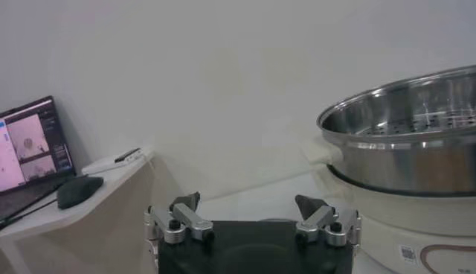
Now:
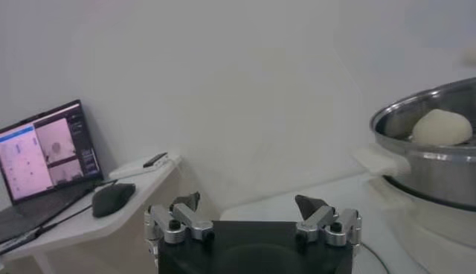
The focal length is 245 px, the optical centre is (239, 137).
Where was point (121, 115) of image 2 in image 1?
[94, 112]
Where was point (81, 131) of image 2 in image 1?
[54, 127]
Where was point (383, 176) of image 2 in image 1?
[326, 167]
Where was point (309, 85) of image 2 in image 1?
[274, 84]
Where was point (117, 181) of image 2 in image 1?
[88, 175]
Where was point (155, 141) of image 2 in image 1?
[127, 137]
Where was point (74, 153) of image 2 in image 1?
[46, 149]
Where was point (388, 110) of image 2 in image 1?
[337, 107]
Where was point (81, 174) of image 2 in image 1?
[54, 170]
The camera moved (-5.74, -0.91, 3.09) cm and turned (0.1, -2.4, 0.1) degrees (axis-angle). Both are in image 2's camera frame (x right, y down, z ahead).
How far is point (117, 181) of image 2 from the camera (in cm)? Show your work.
Match in image 1: (88, 175)
Lens distortion: small
With the camera's turn undone = (88, 175) rotated by (-0.1, 2.4, -0.1) degrees = (102, 175)
Parallax in x = 102 − 117 = -15 px
Pixels from centre = 102 − 239 = -137 px
Depth = (focal length × move right − pixels from centre × move ahead) / parallax = (245 × (-5.74) − (-137) × 3.09) / (-15) = (-1406.3 − (-423.33)) / (-15) = -982.97 / (-15) = 65.5 cm
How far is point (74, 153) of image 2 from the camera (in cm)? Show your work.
Match in image 1: (46, 149)
Lens distortion: small
With the camera's turn undone = (46, 149) rotated by (-0.1, 2.4, -0.1) degrees = (62, 149)
Parallax in x = 62 − 74 = -12 px
Pixels from centre = 62 − 239 = -177 px
Depth = (focal length × move right − pixels from centre × move ahead) / parallax = (245 × (-5.74) − (-177) × 3.09) / (-12) = (-1406.3 − (-546.93)) / (-12) = -859.37 / (-12) = 71.6 cm
